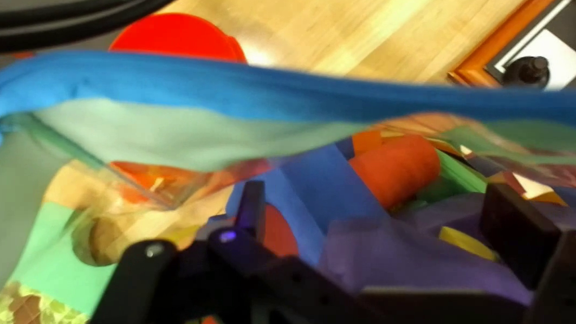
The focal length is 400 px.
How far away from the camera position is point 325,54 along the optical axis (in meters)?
0.37

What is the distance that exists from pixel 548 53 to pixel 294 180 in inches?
9.68

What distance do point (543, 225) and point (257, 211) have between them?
0.299ft

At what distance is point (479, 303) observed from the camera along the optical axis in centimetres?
9.1

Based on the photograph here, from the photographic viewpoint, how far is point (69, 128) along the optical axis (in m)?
0.10

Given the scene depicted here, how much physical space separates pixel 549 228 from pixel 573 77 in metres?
0.23

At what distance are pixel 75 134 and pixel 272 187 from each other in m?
0.09

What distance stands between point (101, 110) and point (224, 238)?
0.05 metres

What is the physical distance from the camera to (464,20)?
0.33 m

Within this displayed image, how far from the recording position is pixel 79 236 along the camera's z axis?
385mm

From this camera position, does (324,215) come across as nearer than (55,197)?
Yes

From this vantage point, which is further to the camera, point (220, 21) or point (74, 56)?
point (220, 21)

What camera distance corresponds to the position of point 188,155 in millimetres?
102

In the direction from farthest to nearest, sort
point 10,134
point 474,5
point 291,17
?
point 291,17 > point 474,5 > point 10,134

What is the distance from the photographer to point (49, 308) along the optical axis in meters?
0.40

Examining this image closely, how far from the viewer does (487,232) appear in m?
0.15

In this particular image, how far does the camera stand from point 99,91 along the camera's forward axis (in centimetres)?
8.3

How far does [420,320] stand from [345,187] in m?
0.10

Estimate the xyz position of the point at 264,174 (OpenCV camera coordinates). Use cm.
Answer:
(-1.1, 0.6, 18.2)

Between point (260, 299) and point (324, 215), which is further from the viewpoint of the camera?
point (324, 215)

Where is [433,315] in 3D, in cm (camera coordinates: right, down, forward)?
(3.2, 3.4, 8.7)

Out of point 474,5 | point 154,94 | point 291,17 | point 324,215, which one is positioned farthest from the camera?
point 291,17

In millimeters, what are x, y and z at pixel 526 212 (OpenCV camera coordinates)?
(79, 17, 130)
